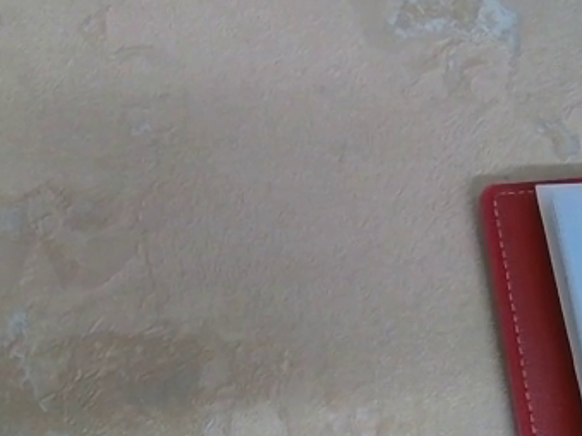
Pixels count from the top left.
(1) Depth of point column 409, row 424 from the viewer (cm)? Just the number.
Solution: 18.7
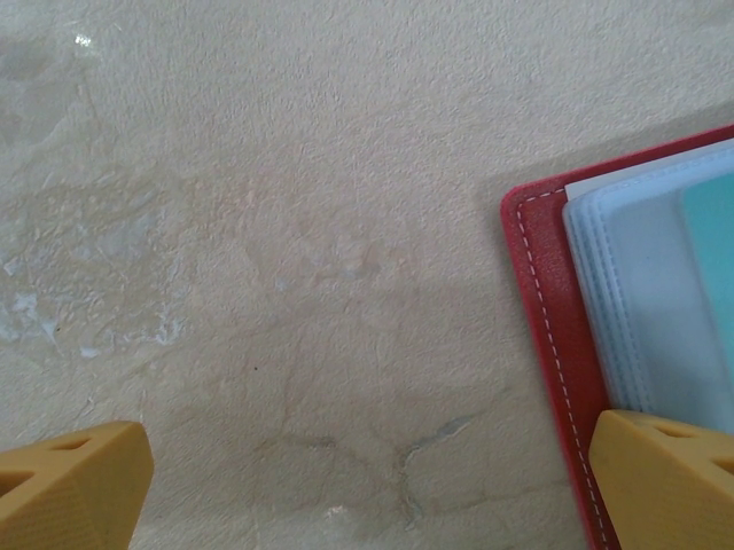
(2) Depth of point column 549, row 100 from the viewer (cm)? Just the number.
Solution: 9.7
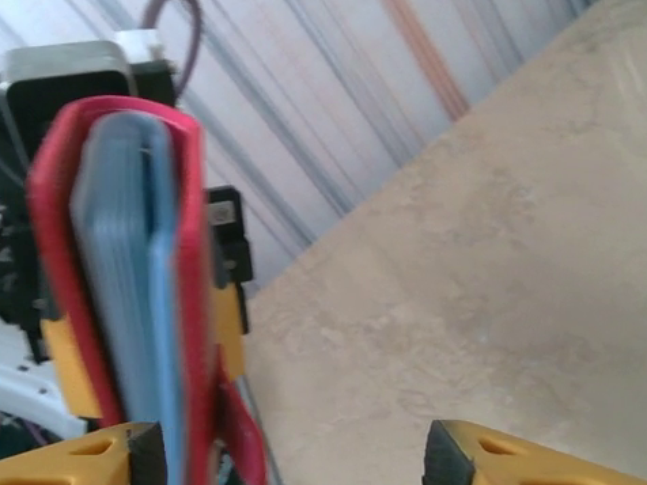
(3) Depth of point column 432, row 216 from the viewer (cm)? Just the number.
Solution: 62.0
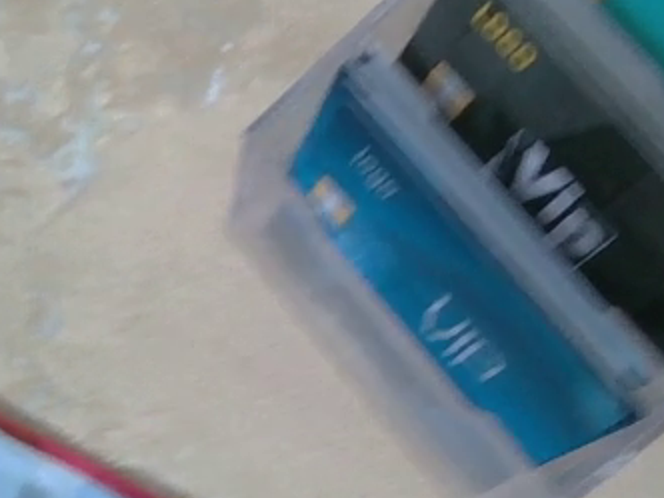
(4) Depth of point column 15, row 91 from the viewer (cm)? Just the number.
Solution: 22.9
